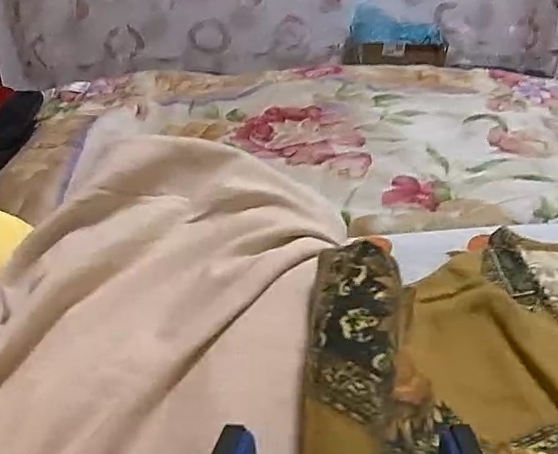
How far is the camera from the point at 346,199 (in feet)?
2.637

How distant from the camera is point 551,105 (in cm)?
115.3

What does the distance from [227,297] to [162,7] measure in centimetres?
189.3

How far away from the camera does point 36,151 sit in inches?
35.95

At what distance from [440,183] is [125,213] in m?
0.710

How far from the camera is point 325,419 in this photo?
12.1 cm

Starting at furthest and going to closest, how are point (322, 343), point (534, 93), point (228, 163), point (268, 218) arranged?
point (534, 93), point (228, 163), point (268, 218), point (322, 343)

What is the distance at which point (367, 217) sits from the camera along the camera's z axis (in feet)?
2.461

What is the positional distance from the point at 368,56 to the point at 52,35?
1.211 m

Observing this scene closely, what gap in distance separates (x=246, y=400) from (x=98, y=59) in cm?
201.7

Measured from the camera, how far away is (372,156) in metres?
0.932

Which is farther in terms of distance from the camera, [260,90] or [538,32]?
[538,32]

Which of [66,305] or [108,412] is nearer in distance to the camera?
[108,412]

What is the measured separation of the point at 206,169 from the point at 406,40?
68.37 inches

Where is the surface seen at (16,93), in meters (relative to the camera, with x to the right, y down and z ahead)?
(-0.593, -0.316, 1.037)

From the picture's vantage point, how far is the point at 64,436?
13.7cm

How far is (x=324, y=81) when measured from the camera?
1.235m

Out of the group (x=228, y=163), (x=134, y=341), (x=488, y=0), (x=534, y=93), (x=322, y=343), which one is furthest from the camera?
(x=488, y=0)

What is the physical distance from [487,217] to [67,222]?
2.152 feet

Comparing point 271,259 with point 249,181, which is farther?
point 249,181

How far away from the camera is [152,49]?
1.891 m

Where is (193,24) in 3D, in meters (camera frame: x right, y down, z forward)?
(-0.338, -0.773, 1.852)

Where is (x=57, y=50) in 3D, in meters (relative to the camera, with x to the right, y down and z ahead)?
(-0.884, -0.718, 1.846)
